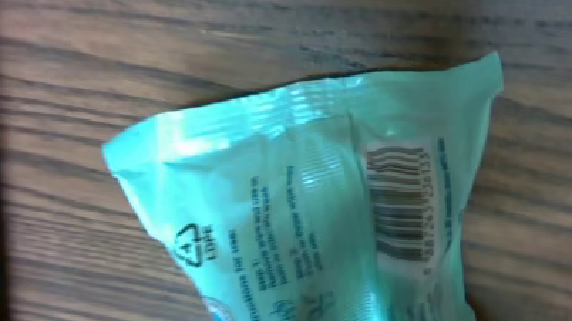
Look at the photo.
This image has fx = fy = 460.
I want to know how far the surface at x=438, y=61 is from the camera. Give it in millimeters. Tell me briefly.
The distance between the lens and the surface at x=438, y=61 is 102 millimeters.
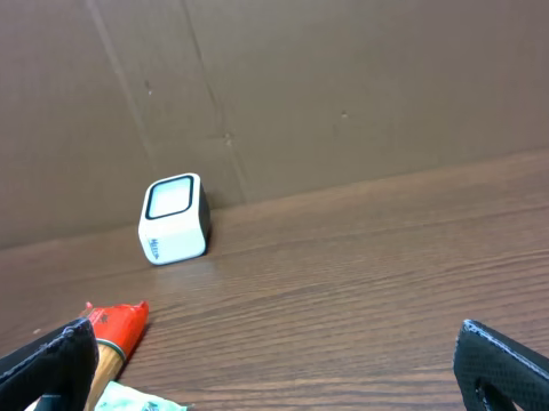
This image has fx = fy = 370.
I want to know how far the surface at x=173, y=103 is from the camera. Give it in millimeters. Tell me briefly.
The distance between the lens and the surface at x=173, y=103 is 603 millimeters.
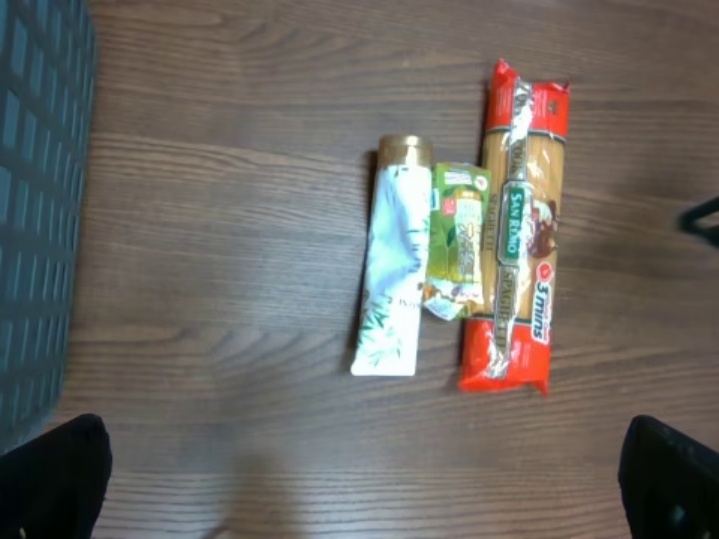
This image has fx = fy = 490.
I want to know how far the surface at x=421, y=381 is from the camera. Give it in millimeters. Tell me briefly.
The distance between the lens and the surface at x=421, y=381 is 458 millimeters.
